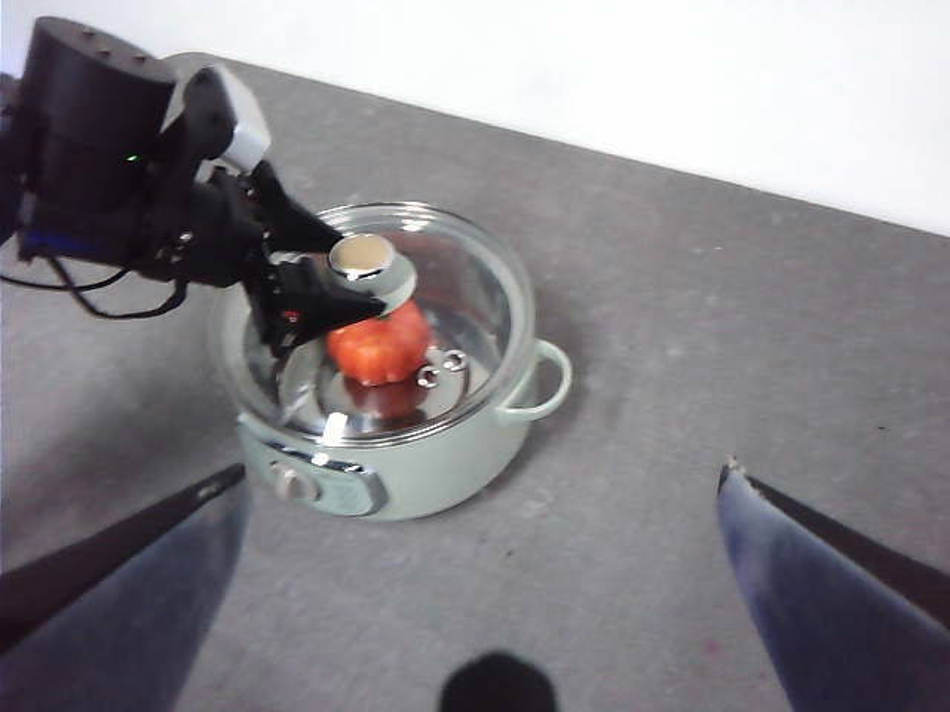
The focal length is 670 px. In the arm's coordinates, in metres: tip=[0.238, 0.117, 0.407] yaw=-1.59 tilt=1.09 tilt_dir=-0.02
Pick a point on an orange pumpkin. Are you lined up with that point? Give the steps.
Orange pumpkin: at (379, 346)
Where the gripper would land, going straight down: below the image
Offset right in the image: about -0.080 m
Offset up in the image: about 0.287 m
Image right, in the arm's axes = (cos(yaw), sin(yaw)) = (cos(-1.59), sin(-1.59)) = (-0.019, -1.000)
Image up, in the arm's axes = (-sin(yaw), cos(yaw)) = (1.000, -0.019)
Move = offset right * image right + offset up * image up = -0.080 * (-0.019, -1.000) + 0.287 * (1.000, -0.019) = (0.289, 0.075) m
New position = tip + move = (0.238, 0.117) + (0.289, 0.075) = (0.527, 0.192) m
Distance to move = sqrt(0.289^2 + 0.075^2) = 0.299 m
Lined up (within 0.02 m)? 0.299 >= 0.02, so no
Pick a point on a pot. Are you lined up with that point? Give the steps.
Pot: at (432, 475)
Where the gripper would land, going straight down: below the image
Offset right in the image: about -0.031 m
Offset up in the image: about 0.179 m
Image right, in the arm's axes = (cos(yaw), sin(yaw)) = (cos(-1.59), sin(-1.59)) = (-0.019, -1.000)
Image up, in the arm's axes = (-sin(yaw), cos(yaw)) = (1.000, -0.019)
Move = offset right * image right + offset up * image up = -0.031 * (-0.019, -1.000) + 0.179 * (1.000, -0.019) = (0.180, 0.028) m
New position = tip + move = (0.238, 0.117) + (0.180, 0.028) = (0.418, 0.145) m
Distance to move = sqrt(0.180^2 + 0.028^2) = 0.182 m
Lined up (within 0.02 m)? 0.182 >= 0.02, so no
